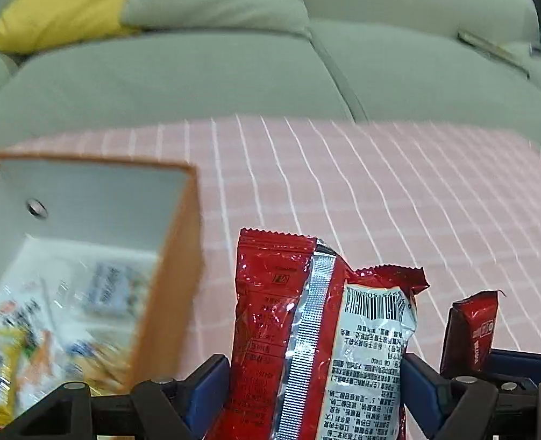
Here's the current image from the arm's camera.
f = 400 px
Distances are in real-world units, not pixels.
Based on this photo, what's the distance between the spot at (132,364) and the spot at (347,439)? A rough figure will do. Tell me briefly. The distance is about 12 cm.
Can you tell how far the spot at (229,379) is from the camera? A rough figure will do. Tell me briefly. About 13 cm from the camera.
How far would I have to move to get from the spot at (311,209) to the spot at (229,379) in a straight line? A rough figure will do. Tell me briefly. It's about 33 cm.
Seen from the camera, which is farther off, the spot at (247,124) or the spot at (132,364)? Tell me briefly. the spot at (247,124)
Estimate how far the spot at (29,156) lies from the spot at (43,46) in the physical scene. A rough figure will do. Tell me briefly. Looks like 66 cm.
